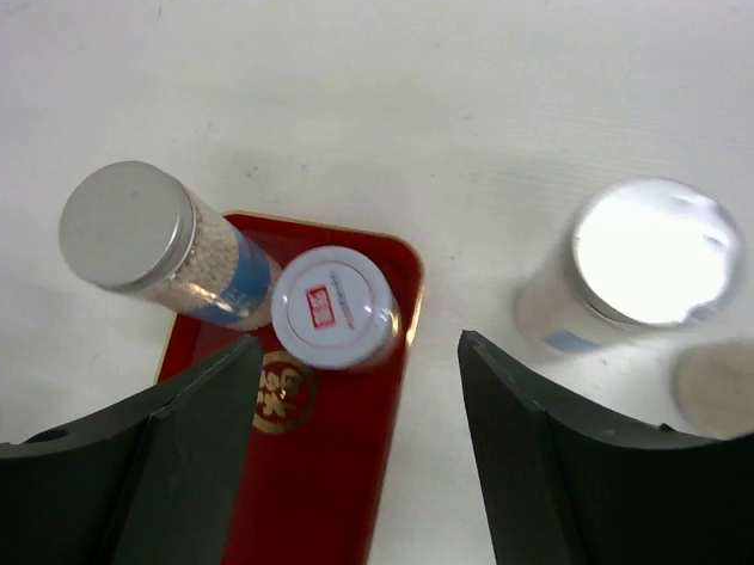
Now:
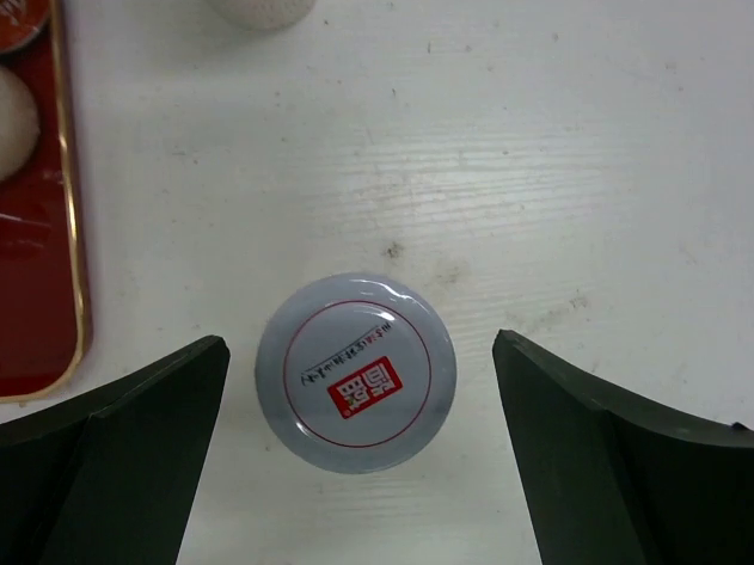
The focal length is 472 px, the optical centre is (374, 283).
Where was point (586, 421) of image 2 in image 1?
on the gripper
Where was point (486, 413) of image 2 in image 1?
out of view
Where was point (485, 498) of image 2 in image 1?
out of view
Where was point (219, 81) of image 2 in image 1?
hidden
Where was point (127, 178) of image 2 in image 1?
[425, 445]
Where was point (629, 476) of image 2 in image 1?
on the gripper
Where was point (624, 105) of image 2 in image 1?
out of view
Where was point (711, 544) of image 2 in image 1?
on the gripper
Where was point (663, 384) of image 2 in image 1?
out of view
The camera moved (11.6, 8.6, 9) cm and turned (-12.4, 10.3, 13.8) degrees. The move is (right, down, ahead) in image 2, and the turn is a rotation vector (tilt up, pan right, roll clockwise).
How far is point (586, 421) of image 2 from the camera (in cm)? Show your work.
Same point in image 1: it moves with the camera, so can't triangulate
Estimated depth ≈ 8.5 cm
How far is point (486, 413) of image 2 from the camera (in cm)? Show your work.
Same point in image 1: out of view, so can't triangulate
Estimated depth ≈ 23.6 cm
